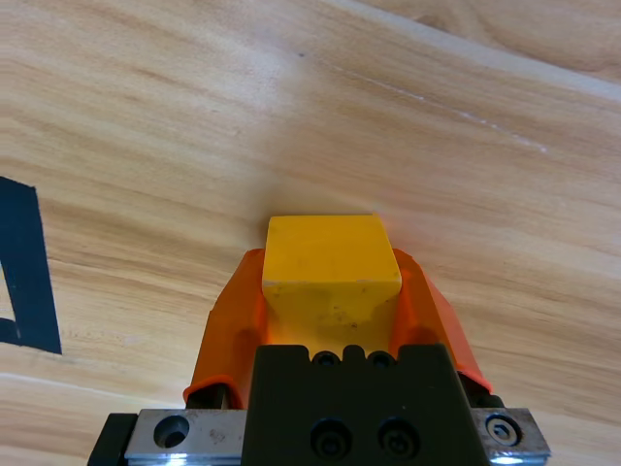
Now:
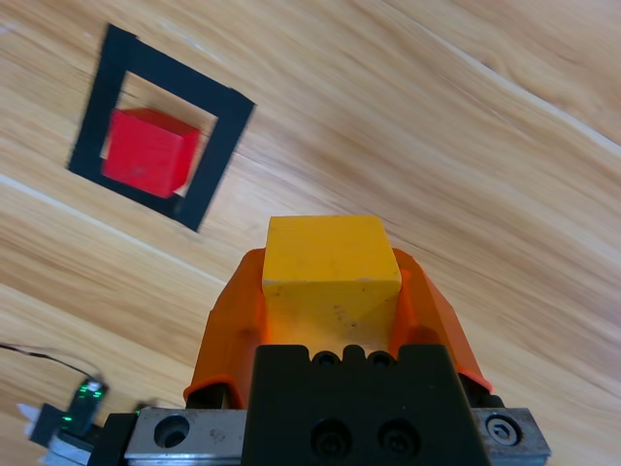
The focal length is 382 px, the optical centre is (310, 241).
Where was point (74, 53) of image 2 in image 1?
out of view
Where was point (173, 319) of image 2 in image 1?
[91, 432]
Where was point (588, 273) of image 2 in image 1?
out of view
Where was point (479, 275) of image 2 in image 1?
[480, 349]
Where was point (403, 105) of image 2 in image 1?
[282, 139]
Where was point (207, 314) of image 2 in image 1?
hidden
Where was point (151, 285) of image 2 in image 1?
[45, 408]
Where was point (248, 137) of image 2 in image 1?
[54, 236]
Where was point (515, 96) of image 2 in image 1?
[507, 76]
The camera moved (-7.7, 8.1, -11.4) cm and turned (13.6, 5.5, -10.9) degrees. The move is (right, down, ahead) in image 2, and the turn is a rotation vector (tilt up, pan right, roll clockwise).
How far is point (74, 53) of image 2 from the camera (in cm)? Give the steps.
In image 1: out of view, so can't triangulate
Depth by eye ≈ 24.0 cm
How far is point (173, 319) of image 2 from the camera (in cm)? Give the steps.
In image 1: (91, 432)
Lens distortion: small
With the camera's turn undone = (91, 432) rotated by (-13.6, -5.5, 10.9) degrees = (-53, 520)
Parallax in x = -53 - 173 = -226 px
Pixels from centre = -53 - 310 = -363 px
Depth = (focal length * move right - pixels from centre * move ahead) / parallax = (382 * (-7.7) - (-363) * (-11.4)) / (-226) = (-2941.4 - 4138.2) / (-226) = -7079.6 / (-226) = 31.3 cm
